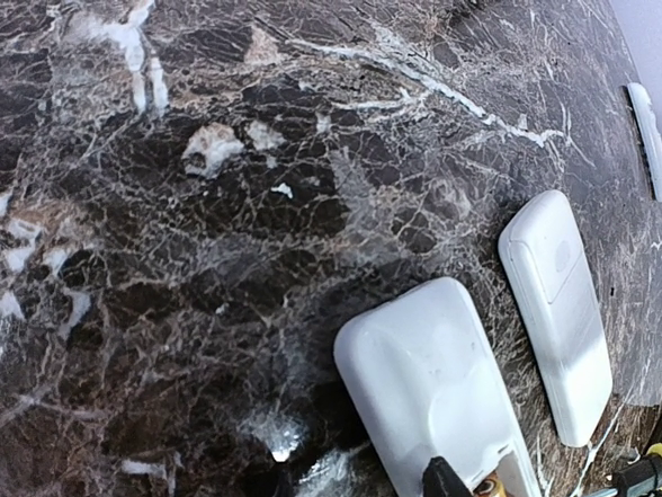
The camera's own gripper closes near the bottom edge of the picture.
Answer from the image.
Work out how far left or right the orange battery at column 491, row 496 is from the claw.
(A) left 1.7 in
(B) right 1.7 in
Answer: B
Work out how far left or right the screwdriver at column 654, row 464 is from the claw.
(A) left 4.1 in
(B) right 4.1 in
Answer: B
